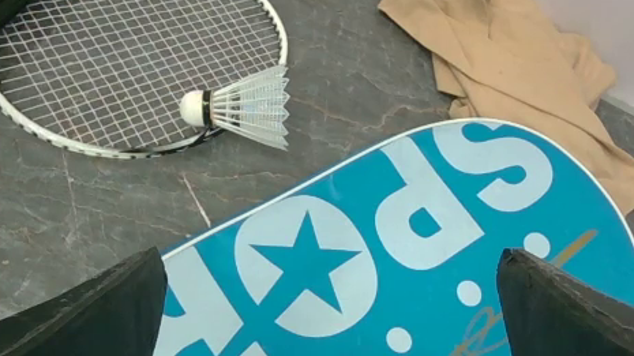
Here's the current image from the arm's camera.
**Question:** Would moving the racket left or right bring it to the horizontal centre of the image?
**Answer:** Right.

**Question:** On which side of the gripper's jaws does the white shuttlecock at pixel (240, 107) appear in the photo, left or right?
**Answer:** Left.

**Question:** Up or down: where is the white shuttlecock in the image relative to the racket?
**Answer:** Down.

